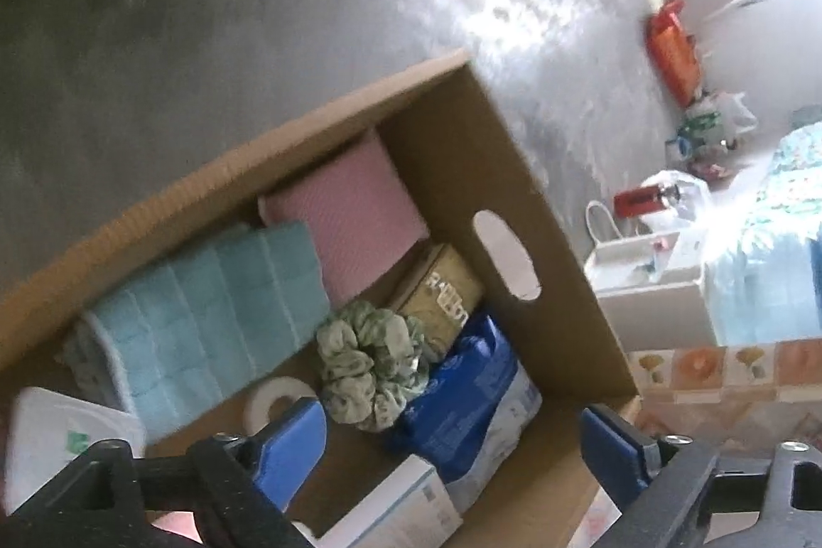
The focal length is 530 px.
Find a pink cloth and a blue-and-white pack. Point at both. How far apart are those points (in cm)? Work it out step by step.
Pink cloth: at (354, 205), depth: about 32.1 cm
Blue-and-white pack: at (465, 423), depth: about 33.1 cm
Gap in the image plane: about 15.3 cm
Depth gap = 33.1 - 32.1 = 1.0 cm
Straight-line distance = sqrt(gap in the image plane^2 + depth gap^2) = sqrt(15.3^2 + 1.0^2) = 15.3 cm
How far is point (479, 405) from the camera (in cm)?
33.9
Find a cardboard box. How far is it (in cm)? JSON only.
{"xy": [445, 138], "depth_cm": 33.8}
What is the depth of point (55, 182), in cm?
51.6
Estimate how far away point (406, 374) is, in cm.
33.3
